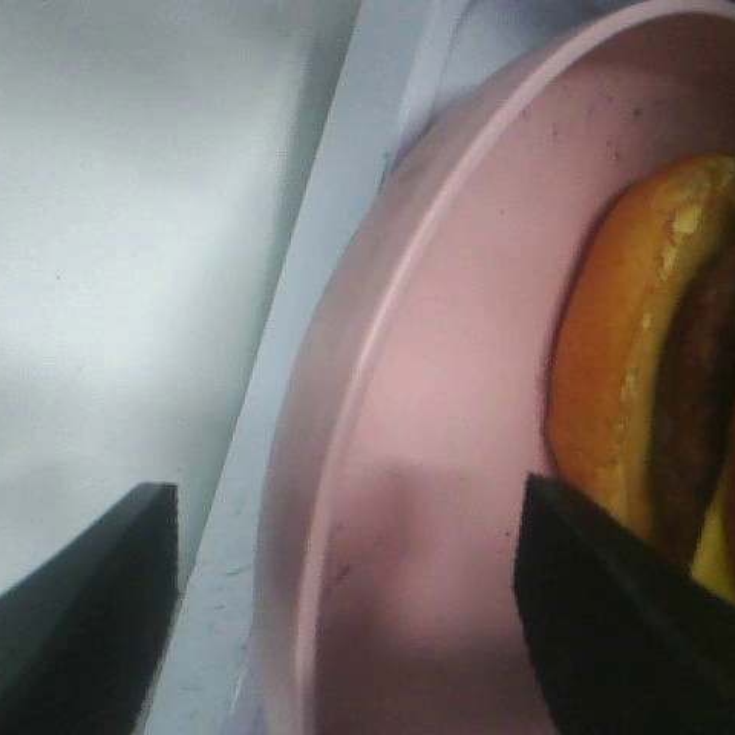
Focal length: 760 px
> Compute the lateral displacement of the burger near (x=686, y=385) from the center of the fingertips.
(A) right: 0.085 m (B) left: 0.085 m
(A)
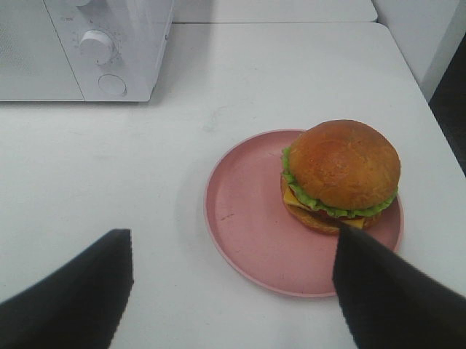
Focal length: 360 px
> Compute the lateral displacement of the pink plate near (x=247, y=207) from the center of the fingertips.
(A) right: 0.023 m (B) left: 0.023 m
(A)
